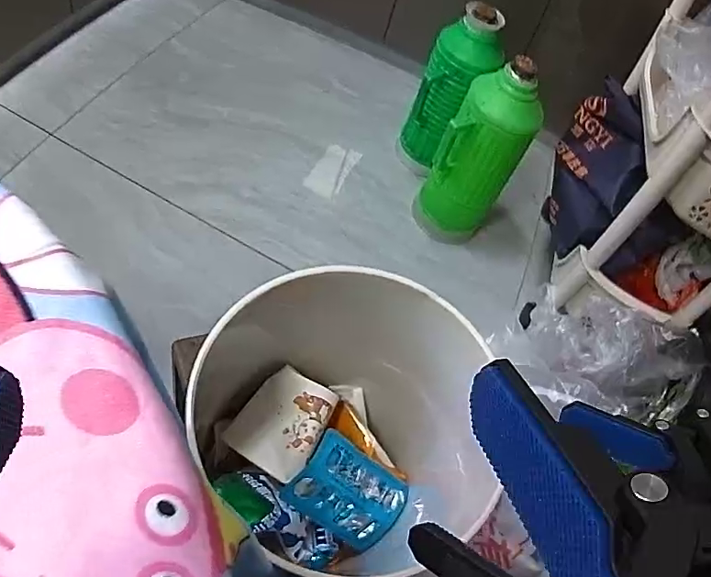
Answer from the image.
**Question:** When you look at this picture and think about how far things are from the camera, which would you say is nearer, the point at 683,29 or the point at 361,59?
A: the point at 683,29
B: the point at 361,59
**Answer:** A

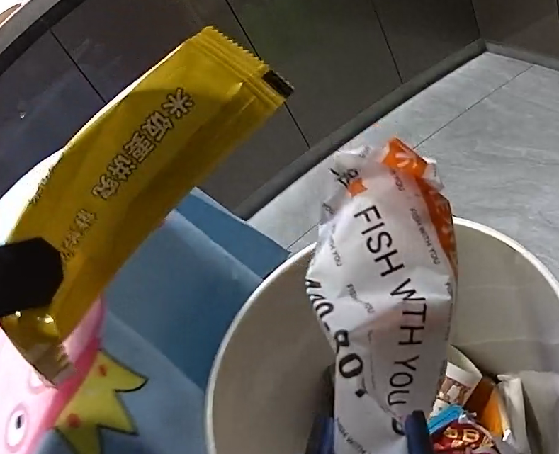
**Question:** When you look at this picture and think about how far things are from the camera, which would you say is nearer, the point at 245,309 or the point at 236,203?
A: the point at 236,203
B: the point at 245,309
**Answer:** B

